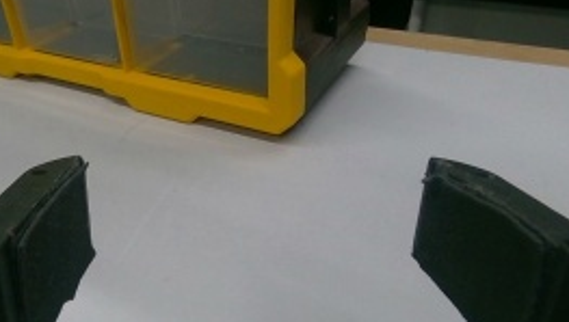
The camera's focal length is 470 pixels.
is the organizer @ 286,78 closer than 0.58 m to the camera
Yes
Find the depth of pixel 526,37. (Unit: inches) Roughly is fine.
53
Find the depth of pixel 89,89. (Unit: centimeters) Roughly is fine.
37
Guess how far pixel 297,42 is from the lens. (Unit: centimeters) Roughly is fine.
28
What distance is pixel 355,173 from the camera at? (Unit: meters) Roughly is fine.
0.28
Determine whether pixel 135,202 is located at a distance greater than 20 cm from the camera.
Yes
